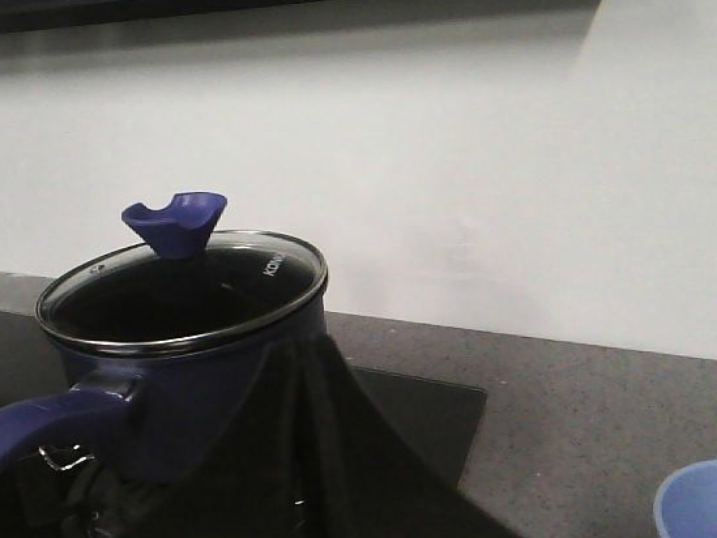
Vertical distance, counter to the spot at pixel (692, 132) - 183 mm.
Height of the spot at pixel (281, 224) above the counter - 90 mm.
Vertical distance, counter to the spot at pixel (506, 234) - 96 mm.
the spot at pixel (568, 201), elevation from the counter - 128 mm.
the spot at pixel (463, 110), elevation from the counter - 203 mm.
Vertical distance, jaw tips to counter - 241 mm.
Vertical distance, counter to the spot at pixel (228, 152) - 164 mm.
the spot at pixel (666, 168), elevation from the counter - 156 mm.
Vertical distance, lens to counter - 309 mm.
